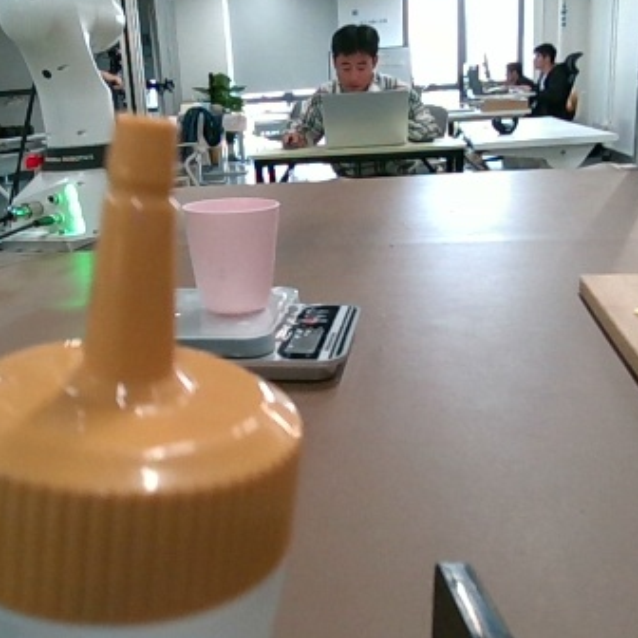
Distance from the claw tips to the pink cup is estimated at 15.9 inches.
